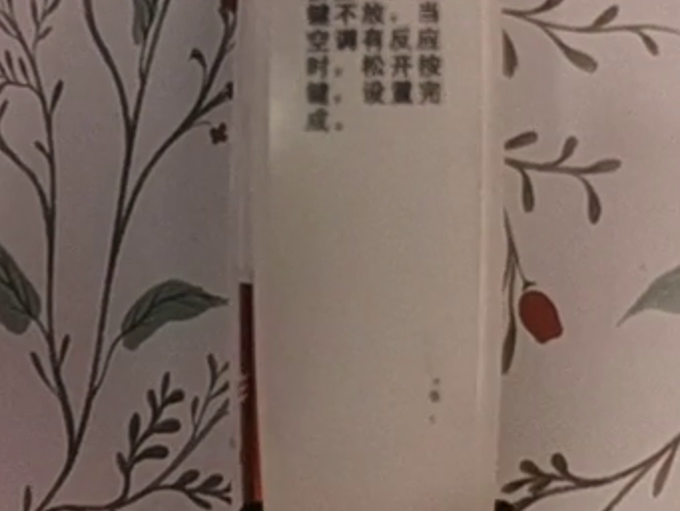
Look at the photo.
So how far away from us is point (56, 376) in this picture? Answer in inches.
Roughly 5.7 in from the viewpoint.
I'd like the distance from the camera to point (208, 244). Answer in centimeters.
Estimated at 13.6 cm.
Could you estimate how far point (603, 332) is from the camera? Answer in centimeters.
The camera is 12.3 cm from point (603, 332).
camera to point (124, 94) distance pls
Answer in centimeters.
About 13.7 cm.
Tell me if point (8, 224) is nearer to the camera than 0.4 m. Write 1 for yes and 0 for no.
1
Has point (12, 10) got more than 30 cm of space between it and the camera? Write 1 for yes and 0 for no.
0
